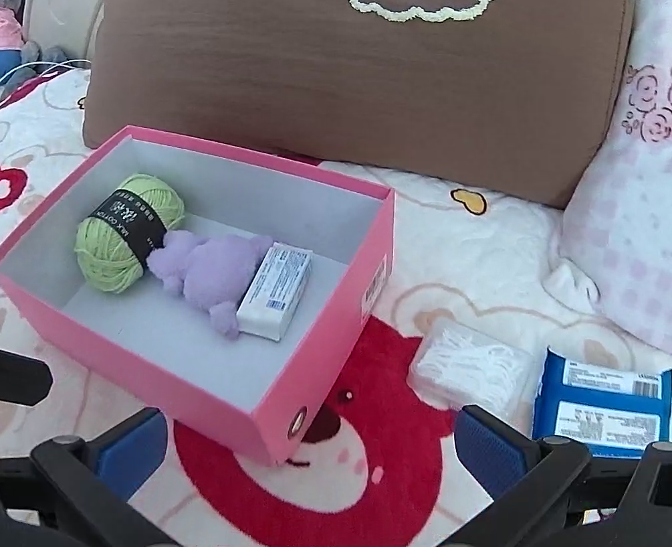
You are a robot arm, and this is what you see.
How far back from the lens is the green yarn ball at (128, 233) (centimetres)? Approximately 41.5 centimetres.
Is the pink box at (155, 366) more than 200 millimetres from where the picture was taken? Yes.
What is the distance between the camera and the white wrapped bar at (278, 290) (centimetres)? Approximately 41.2 centimetres.
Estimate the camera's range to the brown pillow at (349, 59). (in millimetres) Approximately 444 millimetres.
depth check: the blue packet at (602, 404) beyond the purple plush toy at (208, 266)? No.
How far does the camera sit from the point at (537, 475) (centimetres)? Approximately 7.6 centimetres.
